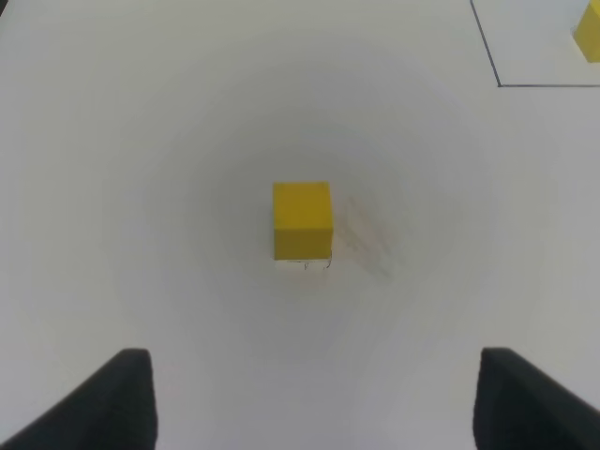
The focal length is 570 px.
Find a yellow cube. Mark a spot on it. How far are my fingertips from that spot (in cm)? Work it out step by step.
Where the fingertips would meet: pixel (320, 367), depth: about 12.4 cm
Yellow cube: pixel (302, 218), depth: about 36.6 cm
Forward = object depth - fingertip depth = 36.6 - 12.4 = 24.2 cm
Right of the fingertips: about -0.5 cm
Down from the fingertips: about -3.6 cm
Total distance = sqrt(forward^2 + right^2 + down^2) = sqrt(24.2^2 + (-0.5)^2 + (-3.6)^2) = 24.5 cm
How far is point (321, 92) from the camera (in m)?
0.50
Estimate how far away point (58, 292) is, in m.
0.38
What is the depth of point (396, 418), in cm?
33.7
